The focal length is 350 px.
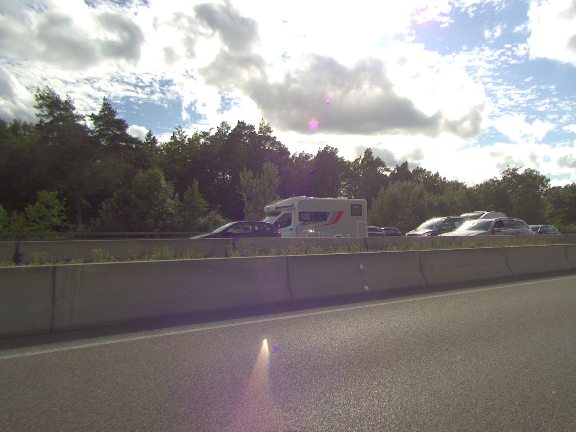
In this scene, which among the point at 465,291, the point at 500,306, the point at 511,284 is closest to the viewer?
the point at 500,306

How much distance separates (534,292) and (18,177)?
170ft

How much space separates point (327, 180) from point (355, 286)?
6628cm

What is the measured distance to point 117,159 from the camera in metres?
51.7

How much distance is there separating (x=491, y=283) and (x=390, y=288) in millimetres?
2682

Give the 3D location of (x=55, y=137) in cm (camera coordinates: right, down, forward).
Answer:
(-2672, -866, 4168)

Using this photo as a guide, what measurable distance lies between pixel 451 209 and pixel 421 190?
23.2ft

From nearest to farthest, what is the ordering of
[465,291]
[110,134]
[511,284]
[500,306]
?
[500,306], [465,291], [511,284], [110,134]

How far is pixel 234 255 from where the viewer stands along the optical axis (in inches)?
249

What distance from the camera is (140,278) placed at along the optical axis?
17.3ft

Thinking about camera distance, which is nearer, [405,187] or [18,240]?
[18,240]

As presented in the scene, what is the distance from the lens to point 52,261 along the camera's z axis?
5.14 m

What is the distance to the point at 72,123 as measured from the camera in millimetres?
44667

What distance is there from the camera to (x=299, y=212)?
18.4 metres

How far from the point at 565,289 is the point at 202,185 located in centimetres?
4845

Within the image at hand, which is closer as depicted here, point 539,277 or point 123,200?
point 539,277

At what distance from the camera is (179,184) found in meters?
54.5

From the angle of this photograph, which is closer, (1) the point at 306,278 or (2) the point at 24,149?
(1) the point at 306,278

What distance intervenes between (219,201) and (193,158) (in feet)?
30.7

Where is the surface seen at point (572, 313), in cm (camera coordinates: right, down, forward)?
(468, 154, 567)

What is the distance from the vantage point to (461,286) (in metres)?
7.77

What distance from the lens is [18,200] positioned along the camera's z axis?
1728 inches

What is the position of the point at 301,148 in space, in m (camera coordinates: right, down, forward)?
(3.02, -13.70, 75.41)
